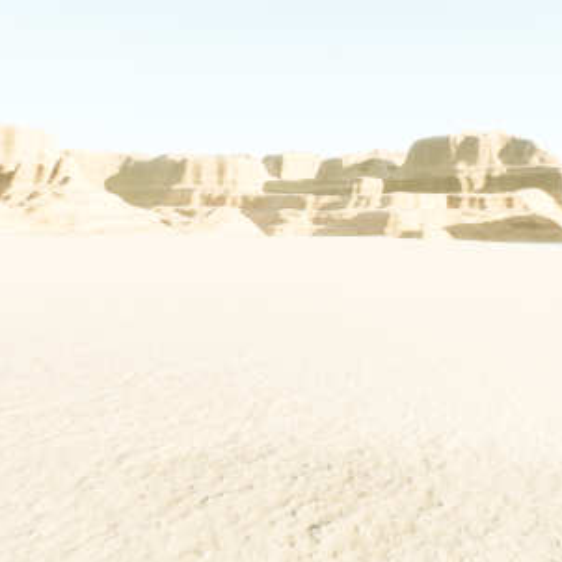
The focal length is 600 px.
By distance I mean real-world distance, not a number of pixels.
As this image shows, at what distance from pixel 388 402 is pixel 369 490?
4.13 metres

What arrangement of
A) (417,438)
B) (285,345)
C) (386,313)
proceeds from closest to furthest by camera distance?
(417,438)
(285,345)
(386,313)

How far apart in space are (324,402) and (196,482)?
4299 millimetres

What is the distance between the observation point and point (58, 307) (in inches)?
997

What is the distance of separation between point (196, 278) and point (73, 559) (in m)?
30.2

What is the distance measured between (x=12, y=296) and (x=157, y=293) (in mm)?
6411

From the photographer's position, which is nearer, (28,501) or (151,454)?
(28,501)

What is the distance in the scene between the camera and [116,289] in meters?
31.5

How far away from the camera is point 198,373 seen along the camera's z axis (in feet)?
50.7

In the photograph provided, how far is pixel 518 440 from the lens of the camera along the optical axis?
11080mm

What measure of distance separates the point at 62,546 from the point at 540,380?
1138 centimetres

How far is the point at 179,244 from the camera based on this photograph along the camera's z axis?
255 ft

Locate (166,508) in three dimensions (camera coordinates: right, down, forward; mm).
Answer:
(-1472, 2886, 8679)

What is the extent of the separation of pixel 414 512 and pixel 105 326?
15093mm

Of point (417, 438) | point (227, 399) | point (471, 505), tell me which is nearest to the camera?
point (471, 505)

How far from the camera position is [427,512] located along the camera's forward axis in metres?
8.53

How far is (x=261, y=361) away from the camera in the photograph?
16.6 m

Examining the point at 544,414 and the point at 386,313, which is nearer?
the point at 544,414

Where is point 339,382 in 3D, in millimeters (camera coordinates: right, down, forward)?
(1417, 2260, 14687)

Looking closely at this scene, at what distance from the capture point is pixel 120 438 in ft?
36.7

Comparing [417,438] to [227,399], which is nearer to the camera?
[417,438]

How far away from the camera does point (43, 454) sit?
34.3 feet

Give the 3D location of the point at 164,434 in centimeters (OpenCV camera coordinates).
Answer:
(-201, 257, 1135)
